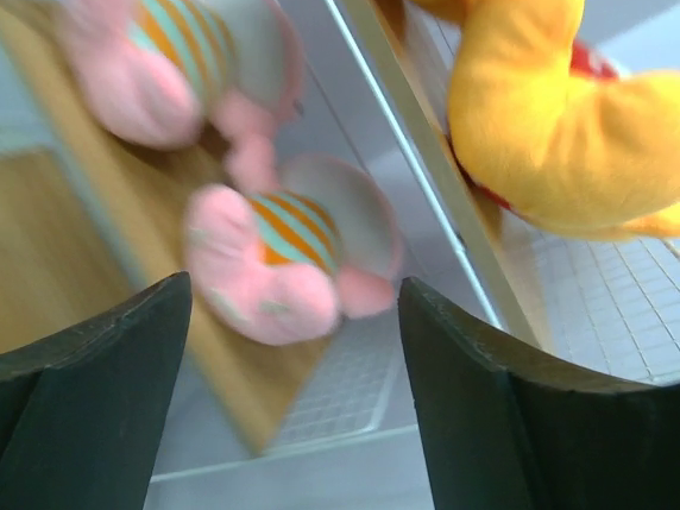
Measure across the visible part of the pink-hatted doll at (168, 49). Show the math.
Physical span ≈ 14.9 cm
Edges: (61, 3), (296, 104)
Apparent span = √((296 − 61)² + (104 − 3)²) = 256 px
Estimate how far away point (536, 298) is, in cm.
23.4
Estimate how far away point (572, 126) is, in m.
0.155
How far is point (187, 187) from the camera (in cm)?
29.9
